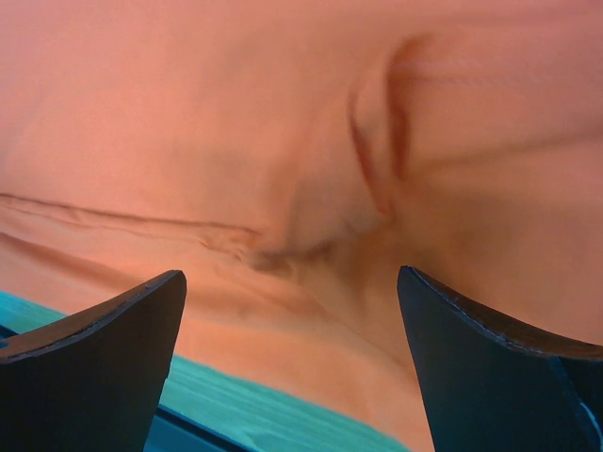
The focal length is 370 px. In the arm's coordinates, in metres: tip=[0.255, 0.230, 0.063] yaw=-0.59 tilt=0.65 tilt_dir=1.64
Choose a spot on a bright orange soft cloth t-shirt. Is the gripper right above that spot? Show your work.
Bright orange soft cloth t-shirt: at (284, 151)
Where the gripper would land: (322, 245)
Offset right in the picture ≈ -0.018 m
Offset up in the picture ≈ 0.045 m
Picture right, in the arm's axes = (cos(yaw), sin(yaw)) = (cos(-0.59), sin(-0.59)) = (0.831, -0.556)
Picture up, in the arm's axes = (-sin(yaw), cos(yaw)) = (0.556, 0.831)
Move = offset right · picture right + offset up · picture up = -0.018 · (0.831, -0.556) + 0.045 · (0.556, 0.831) = (0.010, 0.047) m
New position = tip + move = (0.255, 0.230) + (0.010, 0.047) = (0.265, 0.277) m
Length of the move = √(0.010² + 0.047²) = 0.048 m
Lined up (within 0.02 m)? 0.048 ≥ 0.02, so no
